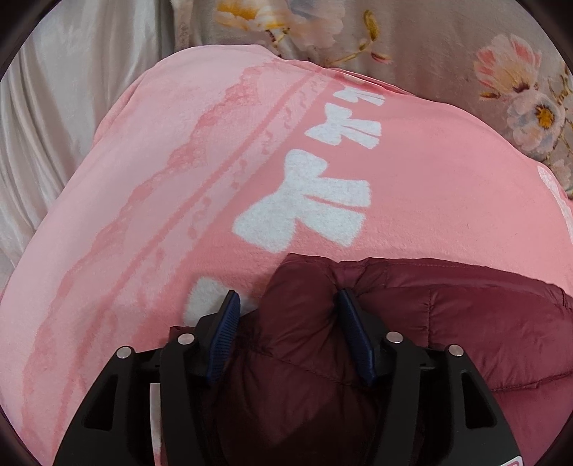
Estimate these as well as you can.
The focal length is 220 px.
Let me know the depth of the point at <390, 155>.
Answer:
22.5 centimeters
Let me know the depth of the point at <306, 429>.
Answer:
7.5 centimeters
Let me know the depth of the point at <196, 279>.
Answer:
13.1 centimeters
